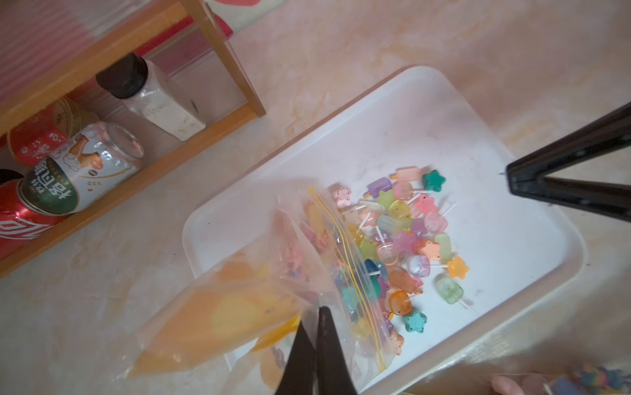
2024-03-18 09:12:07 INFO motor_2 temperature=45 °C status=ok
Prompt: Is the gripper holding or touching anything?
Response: The dark gripper at the bottom appears to be holding or touching a clear plastic bag.

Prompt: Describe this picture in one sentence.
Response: A robot's gripper is at a clear plastic bag over a white tray scattered with small colourful candy-like pieces, next to a wooden shelf with cans on it.

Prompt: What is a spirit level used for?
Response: A spirit level is used to check whether a surface is perfectly horizontal or vertical.

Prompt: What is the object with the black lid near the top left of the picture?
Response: It is a small clear container with something white inside.

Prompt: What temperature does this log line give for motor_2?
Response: The log line gives a temperature of 45 °C.

Prompt: Compute the depth of the candies at [402, 239] in camera coordinates. Tell me briefly.
Response: Estimated at 25.0 cm.

Prompt: Is pixel [529, 372] further back in the scene than pixel [104, 198]?
Response: no

